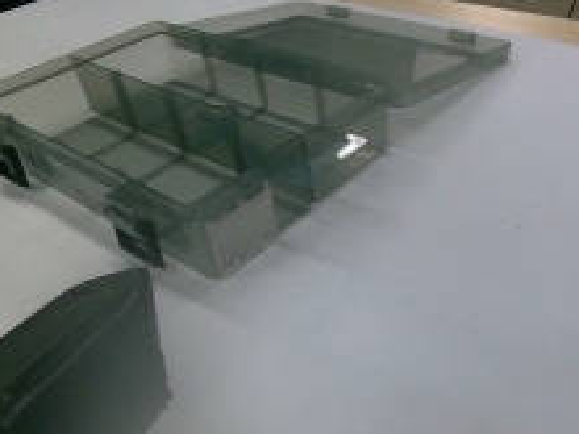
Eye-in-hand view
please estimate depth for point [417, 217]
[A] 3.1 cm
[B] 12.8 cm
[C] 6.3 cm
[D] 26.1 cm

D

Is it point [93, 74] or point [317, 261] that's farther from the camera?
[A] point [93, 74]
[B] point [317, 261]

A

Estimate the real-world distance between point [443, 214] and point [93, 74].
[A] 8.8 cm
[B] 14.2 cm
[C] 22.8 cm
[D] 5.5 cm

C

please estimate depth for point [435, 114]
[A] 33.5 cm
[B] 71.9 cm
[C] 7.3 cm
[D] 15.6 cm

A

Point [417, 217] and point [435, 114]: distance?
[A] 10.0 cm
[B] 20.2 cm

A

What depth would a depth sensor at the camera report for point [443, 214]?
[A] 18.3 cm
[B] 26.0 cm

B

Estimate the distance from the camera to point [19, 214].
[A] 82.8 cm
[B] 31.6 cm
[C] 51.2 cm
[D] 19.6 cm

B

Estimate the camera's range to point [130, 106].
[A] 53.6 cm
[B] 35.4 cm

B

